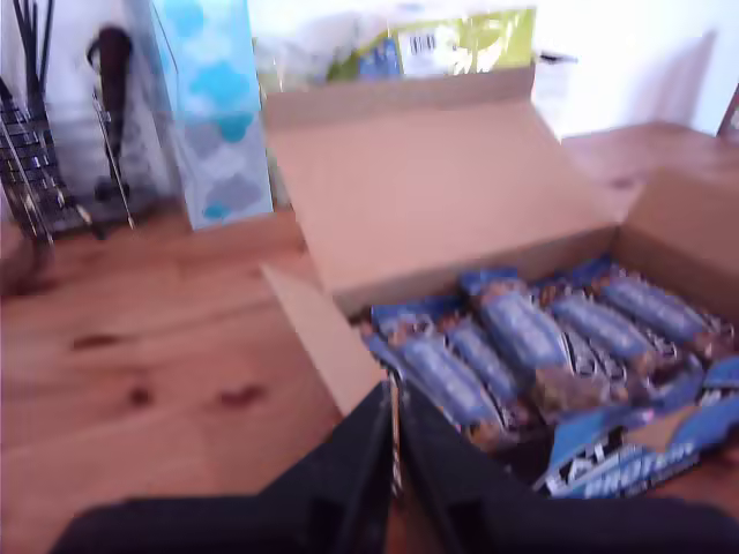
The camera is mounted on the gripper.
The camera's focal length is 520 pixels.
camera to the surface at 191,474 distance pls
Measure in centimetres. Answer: 30.9
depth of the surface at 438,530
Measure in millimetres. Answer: 83
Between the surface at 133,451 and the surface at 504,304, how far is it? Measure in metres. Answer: 0.248
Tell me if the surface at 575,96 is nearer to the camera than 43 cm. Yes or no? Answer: no
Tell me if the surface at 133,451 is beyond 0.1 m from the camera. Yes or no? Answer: yes
